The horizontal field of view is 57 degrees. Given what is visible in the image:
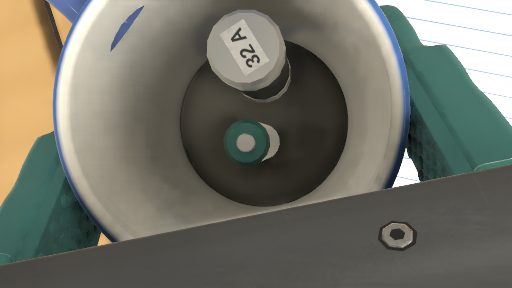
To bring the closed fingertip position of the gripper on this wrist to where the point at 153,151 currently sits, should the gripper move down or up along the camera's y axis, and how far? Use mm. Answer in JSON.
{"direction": "down", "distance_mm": 26}

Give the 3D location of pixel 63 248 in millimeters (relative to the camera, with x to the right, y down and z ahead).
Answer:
(-42, 23, 103)

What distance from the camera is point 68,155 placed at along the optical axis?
0.351ft

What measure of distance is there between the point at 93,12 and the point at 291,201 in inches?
4.37

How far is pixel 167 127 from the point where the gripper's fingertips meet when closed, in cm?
4.3

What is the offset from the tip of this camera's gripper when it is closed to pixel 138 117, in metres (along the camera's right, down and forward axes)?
(-0.032, 0.015, -0.001)

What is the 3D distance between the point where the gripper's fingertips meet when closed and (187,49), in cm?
2.7

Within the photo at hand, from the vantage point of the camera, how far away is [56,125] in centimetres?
10.7

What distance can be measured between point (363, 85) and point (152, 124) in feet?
0.237

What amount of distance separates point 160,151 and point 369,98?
75mm

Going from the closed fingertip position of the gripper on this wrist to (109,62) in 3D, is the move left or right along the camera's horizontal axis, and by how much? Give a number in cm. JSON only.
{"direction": "left", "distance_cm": 3.3}

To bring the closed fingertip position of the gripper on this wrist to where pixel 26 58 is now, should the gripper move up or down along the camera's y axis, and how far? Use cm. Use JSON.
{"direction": "up", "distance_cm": 2.4}

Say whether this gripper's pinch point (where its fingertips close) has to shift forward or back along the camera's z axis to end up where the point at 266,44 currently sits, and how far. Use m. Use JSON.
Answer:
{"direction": "back", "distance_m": 0.018}

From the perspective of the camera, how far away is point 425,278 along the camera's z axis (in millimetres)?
54

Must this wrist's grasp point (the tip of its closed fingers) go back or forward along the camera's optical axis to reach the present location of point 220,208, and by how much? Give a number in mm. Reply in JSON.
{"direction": "forward", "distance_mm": 20}

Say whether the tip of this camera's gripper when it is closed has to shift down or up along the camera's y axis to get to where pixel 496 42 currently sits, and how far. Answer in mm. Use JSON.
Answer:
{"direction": "up", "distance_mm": 25}

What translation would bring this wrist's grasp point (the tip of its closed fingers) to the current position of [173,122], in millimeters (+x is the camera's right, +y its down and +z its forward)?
(-27, 15, 34)

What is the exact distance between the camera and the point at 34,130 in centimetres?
26.5

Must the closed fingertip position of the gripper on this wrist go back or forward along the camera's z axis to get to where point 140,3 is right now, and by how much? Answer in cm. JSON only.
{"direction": "back", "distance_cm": 3.3}

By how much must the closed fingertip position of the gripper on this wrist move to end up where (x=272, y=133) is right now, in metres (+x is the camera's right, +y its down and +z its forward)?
(0.011, 0.020, 0.011)
